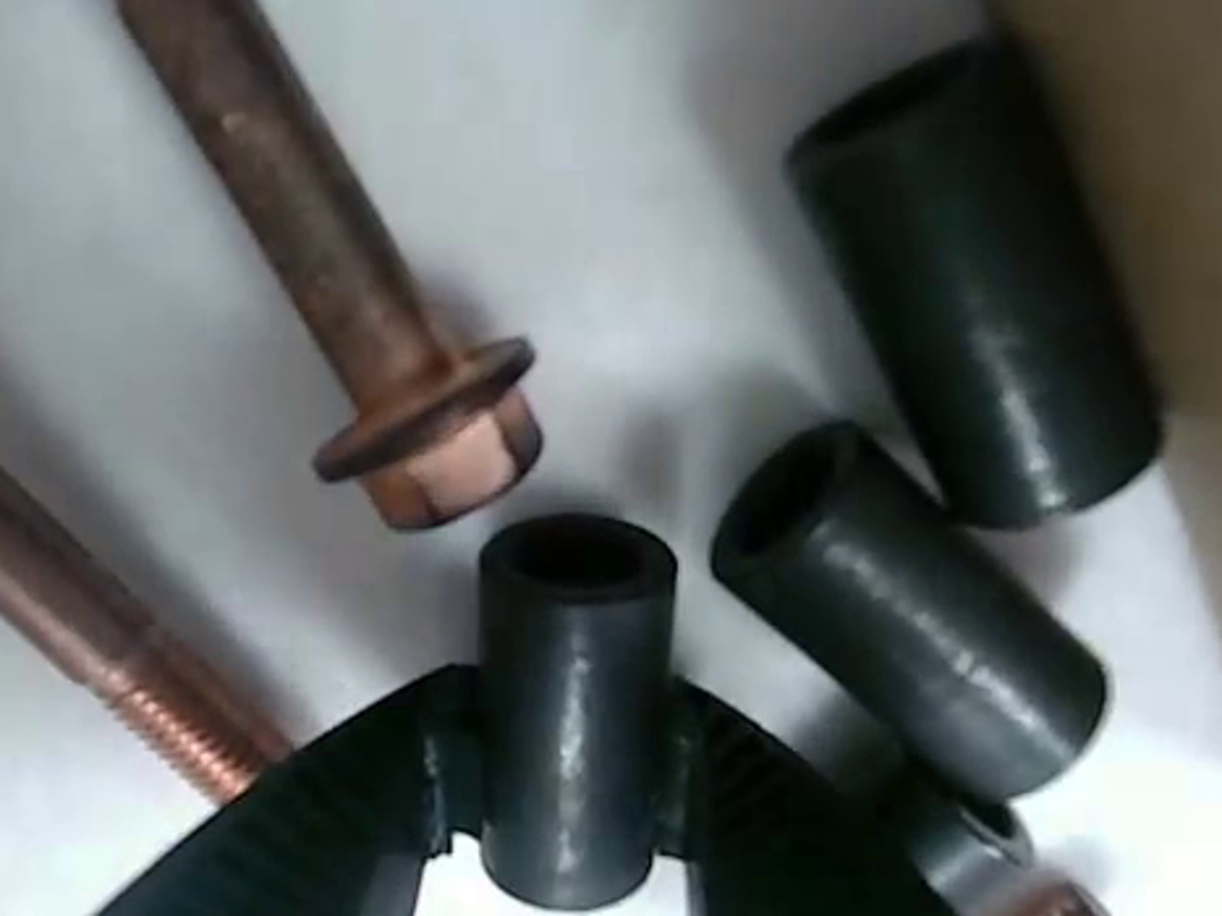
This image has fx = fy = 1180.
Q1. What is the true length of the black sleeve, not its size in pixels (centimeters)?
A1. 3.8 centimeters

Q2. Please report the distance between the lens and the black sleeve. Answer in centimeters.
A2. 10.1 centimeters

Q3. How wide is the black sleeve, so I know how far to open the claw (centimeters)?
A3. 1.7 centimeters

